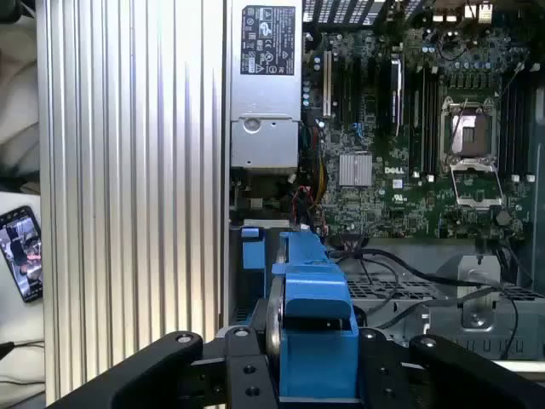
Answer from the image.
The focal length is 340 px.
* **distance between the disk @ <313, 328> and the spot at <390, 208> (cm):** 39.5
* **closest between the disk @ <313, 328> and the spot at <500, 167>:** disk @ <313, 328>
* **3D dist the spot at <433, 119> to the spot at <242, 385> (cm):** 46.3
